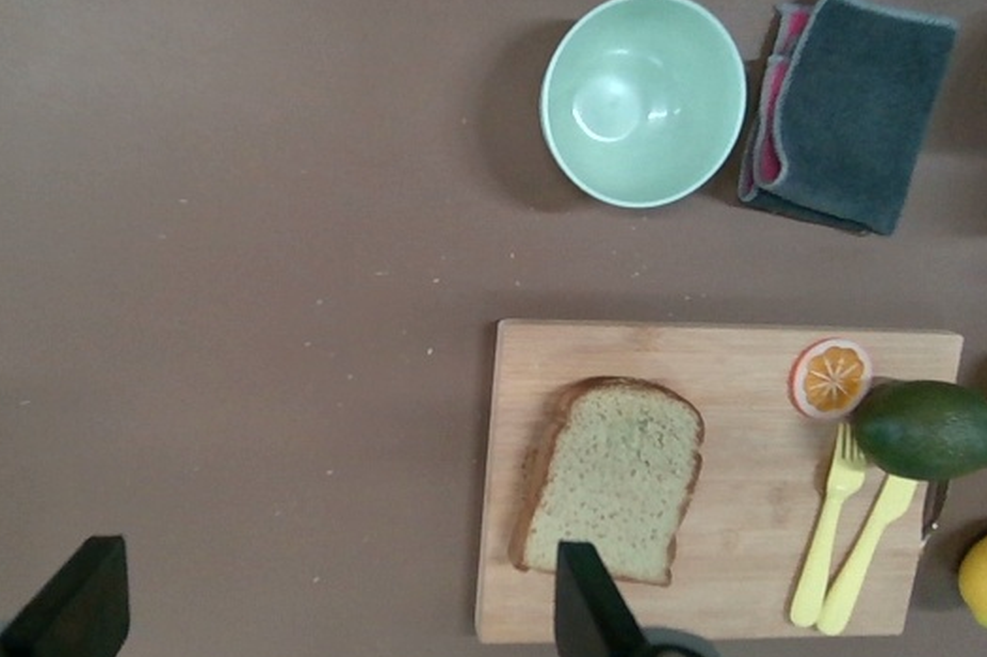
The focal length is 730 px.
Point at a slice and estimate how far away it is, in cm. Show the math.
Pixel: (614, 479)
Edges: (524, 464), (691, 493)
Size in the image = √((691 − 524)² + (493 − 464)²) = 169 px
Real size ≈ 11.3 cm
Depth = focal length × real size ÷ size in the image = 730 × 11.3 ÷ 169 = 48.8 cm
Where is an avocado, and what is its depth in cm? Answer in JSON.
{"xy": [925, 428], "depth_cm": 45.0}
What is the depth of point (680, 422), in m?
0.48
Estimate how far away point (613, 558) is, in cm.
49.6
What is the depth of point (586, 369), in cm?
48.6
